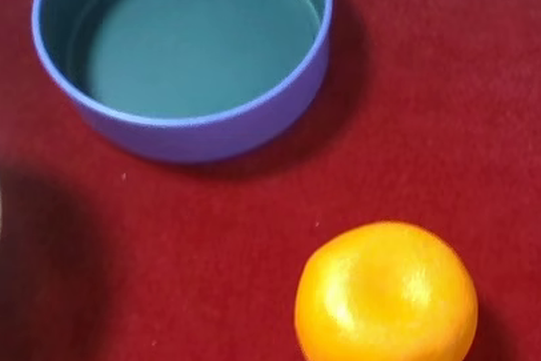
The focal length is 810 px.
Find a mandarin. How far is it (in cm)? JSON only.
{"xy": [388, 312], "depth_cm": 30.5}
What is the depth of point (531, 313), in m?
0.366
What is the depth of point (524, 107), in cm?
41.2
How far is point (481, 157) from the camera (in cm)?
39.9
